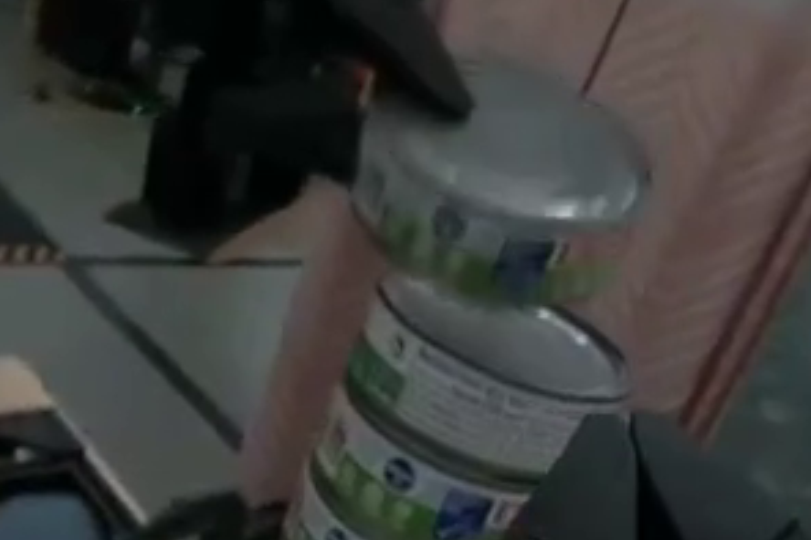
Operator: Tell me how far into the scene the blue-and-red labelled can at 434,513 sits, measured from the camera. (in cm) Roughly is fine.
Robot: 25 cm
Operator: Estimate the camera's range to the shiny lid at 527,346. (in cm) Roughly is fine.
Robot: 25 cm
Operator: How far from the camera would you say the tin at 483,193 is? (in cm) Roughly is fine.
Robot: 22 cm
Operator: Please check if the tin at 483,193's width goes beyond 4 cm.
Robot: yes
